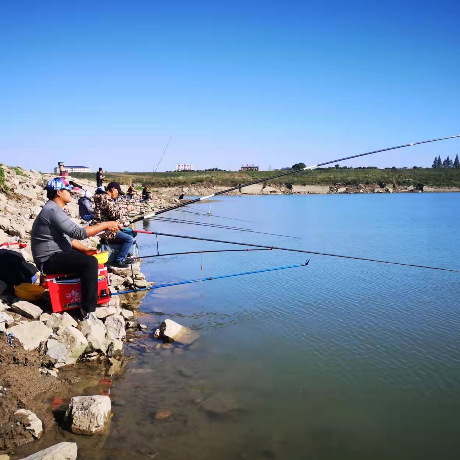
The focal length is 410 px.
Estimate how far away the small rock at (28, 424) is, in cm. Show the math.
Endpoints: (16, 409), (41, 436)
True span ~ 35.2 cm
Apparent span = sqrt((41 - 16)**2 + (436 - 409)**2) = 37 px
Distance from the camera = focal length * true span / apparent span = 410 * 35.2 / 37 = 390.1 cm
